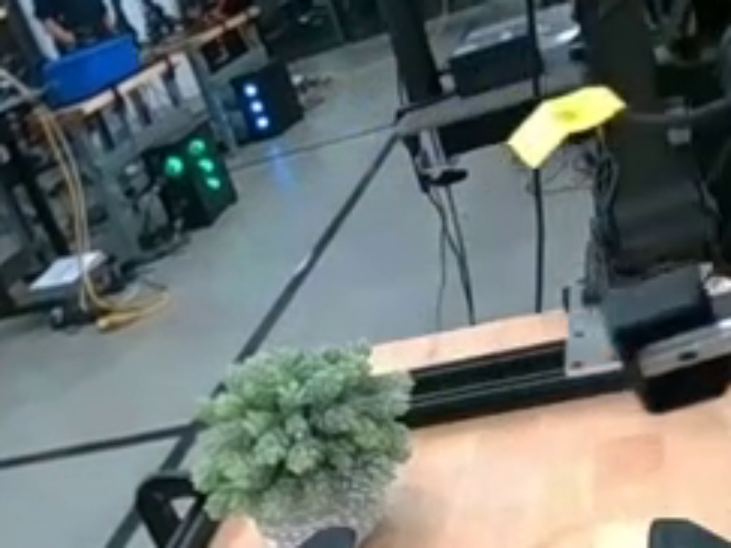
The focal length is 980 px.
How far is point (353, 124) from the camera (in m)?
5.945
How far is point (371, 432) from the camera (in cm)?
63.8
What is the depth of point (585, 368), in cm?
77.7
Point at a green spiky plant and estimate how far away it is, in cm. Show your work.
Location: (302, 435)
Edge pixels: (203, 433), (407, 433)
Span in the image = 407 - 203 = 204 px
Actual span ~ 13.7 cm
Distance from the camera = focal length * actual span / span in the image = 980 * 13.7 / 204 = 65.8 cm
